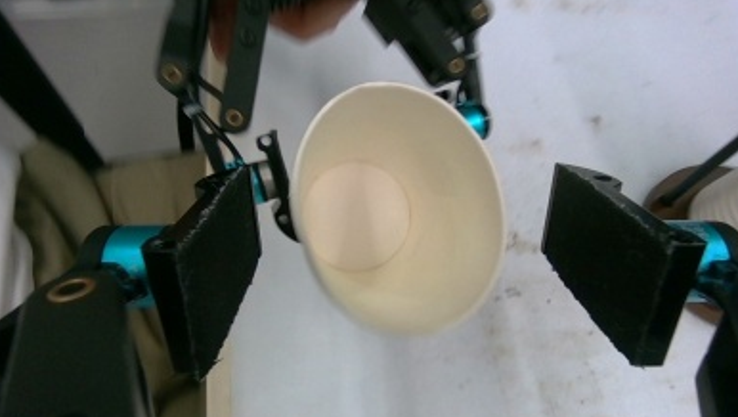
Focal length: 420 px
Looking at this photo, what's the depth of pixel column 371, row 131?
Roughly 14.9 cm.
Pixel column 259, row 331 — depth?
Roughly 23.1 cm.
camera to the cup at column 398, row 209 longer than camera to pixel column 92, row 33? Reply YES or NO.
NO.
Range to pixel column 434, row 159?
Roughly 15.2 cm.
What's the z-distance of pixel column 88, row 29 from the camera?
Roughly 122.3 cm.
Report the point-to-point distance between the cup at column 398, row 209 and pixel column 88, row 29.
Roughly 144.8 cm.
